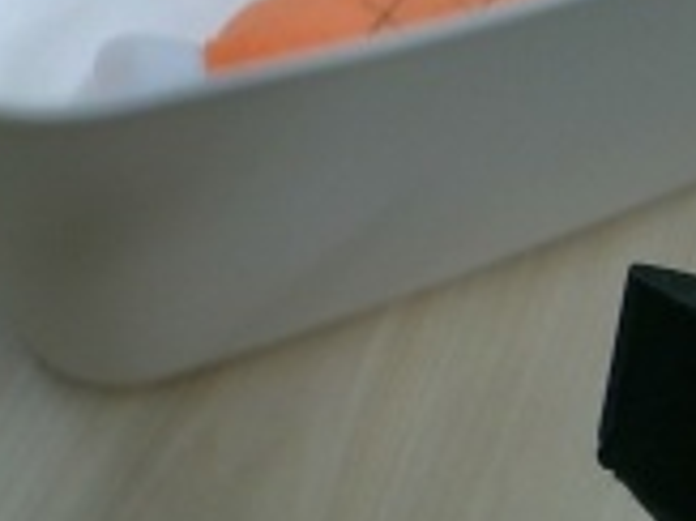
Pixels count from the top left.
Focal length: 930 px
* **depth to the spot at (292, 164) (cm):** 17
* **the spot at (685, 390) to the spot at (429, 313) dist (cm):** 19
* **the spot at (505, 390) vs the spot at (57, 343) depth delta (cm):** 5
* **lens-to-spot at (326, 463) distance (cm):** 26
